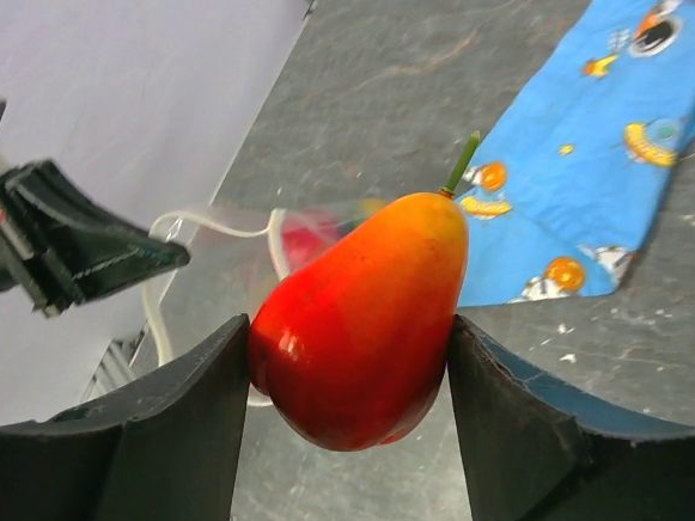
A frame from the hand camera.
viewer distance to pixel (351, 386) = 113 mm
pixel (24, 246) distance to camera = 312 mm
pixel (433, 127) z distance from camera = 542 mm
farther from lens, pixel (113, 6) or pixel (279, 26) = pixel (279, 26)
